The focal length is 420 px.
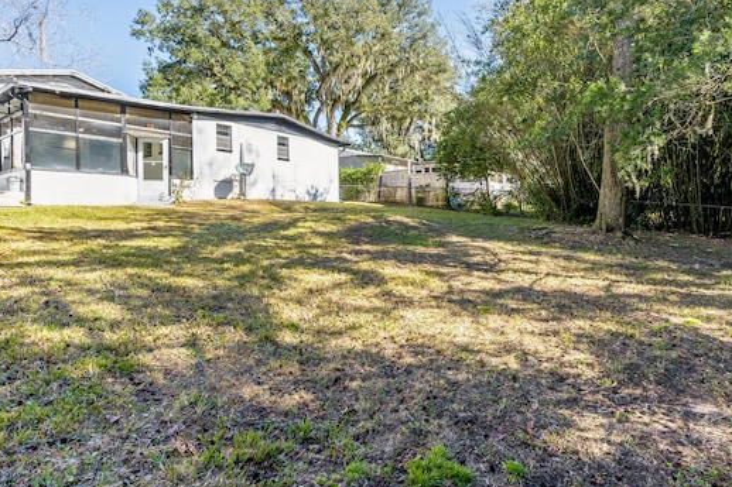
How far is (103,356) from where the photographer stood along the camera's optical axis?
2630 millimetres

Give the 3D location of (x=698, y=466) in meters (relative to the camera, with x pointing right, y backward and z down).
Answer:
(1.37, -1.68, 0.91)

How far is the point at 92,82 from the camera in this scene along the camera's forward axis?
43.6 ft

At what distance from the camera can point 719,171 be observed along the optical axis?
769 centimetres

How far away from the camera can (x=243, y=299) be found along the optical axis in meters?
3.73

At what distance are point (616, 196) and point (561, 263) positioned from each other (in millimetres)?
2982

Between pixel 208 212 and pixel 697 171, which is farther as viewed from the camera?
pixel 208 212

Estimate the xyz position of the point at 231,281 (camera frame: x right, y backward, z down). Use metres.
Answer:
(-1.31, -4.25, 0.36)

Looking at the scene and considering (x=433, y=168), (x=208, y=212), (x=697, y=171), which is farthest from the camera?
(x=433, y=168)

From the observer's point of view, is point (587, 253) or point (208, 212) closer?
point (587, 253)

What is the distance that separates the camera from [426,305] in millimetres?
3751

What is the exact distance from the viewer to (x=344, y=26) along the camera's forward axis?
18.0 meters

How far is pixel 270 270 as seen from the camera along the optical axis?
15.6 feet

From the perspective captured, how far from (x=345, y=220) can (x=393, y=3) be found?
15.2 metres

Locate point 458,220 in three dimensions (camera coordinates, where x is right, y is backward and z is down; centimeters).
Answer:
(236, -1040, -59)

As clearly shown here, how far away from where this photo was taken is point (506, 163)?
11726mm

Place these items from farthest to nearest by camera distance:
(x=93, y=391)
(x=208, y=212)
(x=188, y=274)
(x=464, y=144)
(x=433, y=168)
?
(x=433, y=168)
(x=464, y=144)
(x=208, y=212)
(x=188, y=274)
(x=93, y=391)

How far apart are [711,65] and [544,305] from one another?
4.41 m

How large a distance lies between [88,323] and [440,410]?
247 cm

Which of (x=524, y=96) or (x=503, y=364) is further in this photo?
(x=524, y=96)

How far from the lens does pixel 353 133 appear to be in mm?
27708

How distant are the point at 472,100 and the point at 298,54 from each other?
11363mm

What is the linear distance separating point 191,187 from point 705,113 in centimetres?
1226
